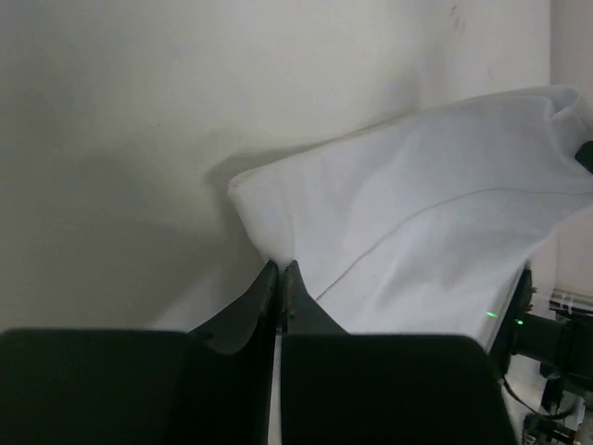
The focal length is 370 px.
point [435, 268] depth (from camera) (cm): 27.3
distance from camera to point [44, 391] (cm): 3.1
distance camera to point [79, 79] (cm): 10.4
